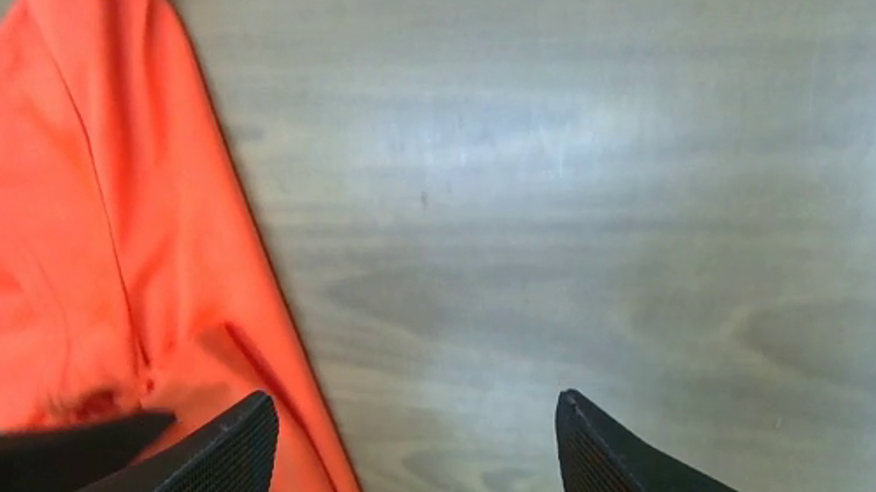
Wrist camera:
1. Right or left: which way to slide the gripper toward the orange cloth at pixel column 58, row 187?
Left
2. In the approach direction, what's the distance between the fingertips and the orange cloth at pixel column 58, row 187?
Approximately 188 millimetres
